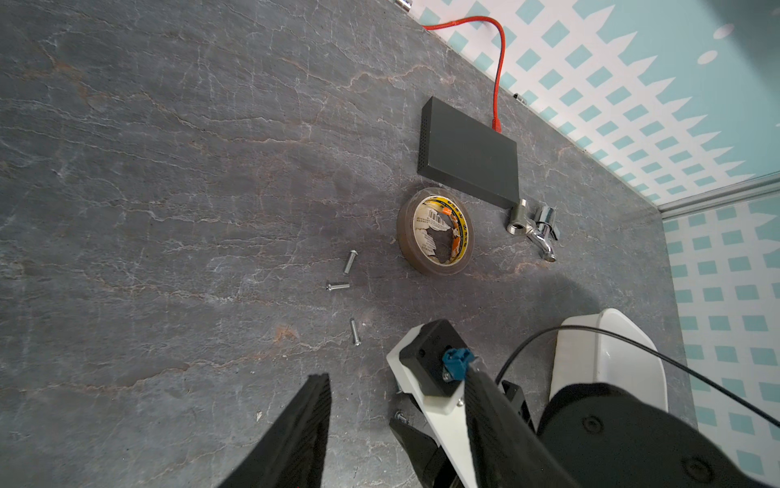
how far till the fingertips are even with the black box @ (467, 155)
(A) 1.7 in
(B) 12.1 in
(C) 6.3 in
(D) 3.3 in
B
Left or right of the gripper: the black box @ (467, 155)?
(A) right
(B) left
A
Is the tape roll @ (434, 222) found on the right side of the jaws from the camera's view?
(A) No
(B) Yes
B
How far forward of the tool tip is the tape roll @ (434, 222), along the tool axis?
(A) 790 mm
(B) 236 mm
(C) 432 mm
B
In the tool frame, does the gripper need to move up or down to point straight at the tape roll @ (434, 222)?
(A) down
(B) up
A
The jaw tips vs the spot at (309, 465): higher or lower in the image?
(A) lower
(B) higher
B
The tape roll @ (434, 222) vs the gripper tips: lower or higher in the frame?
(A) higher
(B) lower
A
